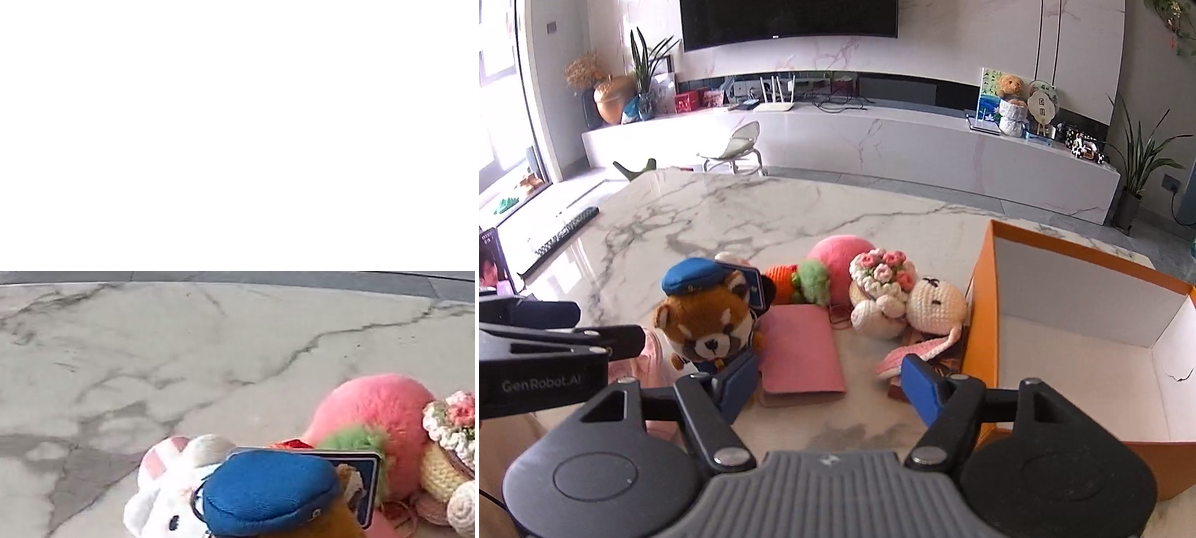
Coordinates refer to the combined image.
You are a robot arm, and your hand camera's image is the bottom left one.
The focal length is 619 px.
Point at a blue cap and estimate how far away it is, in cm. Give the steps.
Position in the image: (269, 493)
Edges: (198, 509), (333, 470)
Span in the image = √((333 − 198)² + (509 − 470)²) = 141 px
True span ≈ 4.8 cm
Distance from the camera = focal length × true span ÷ span in the image = 619 × 4.8 ÷ 141 = 21.1 cm
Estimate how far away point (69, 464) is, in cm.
39.9
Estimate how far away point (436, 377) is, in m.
0.483
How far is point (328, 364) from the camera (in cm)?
49.1
